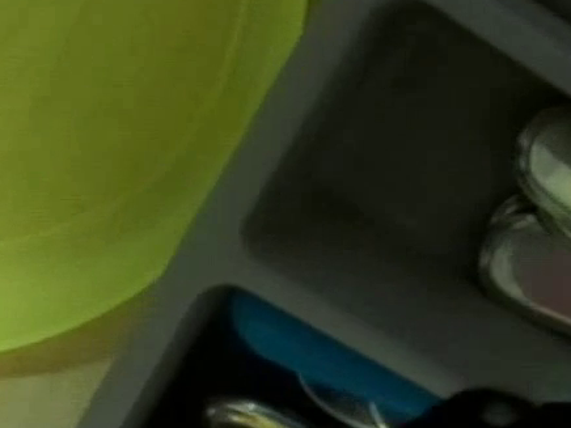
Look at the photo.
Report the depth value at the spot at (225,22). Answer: 20.9 centimetres
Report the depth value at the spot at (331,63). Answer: 16.4 centimetres
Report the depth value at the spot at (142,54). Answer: 21.5 centimetres
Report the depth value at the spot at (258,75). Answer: 20.4 centimetres
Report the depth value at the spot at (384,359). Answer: 17.8 centimetres
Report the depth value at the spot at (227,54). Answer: 21.1 centimetres
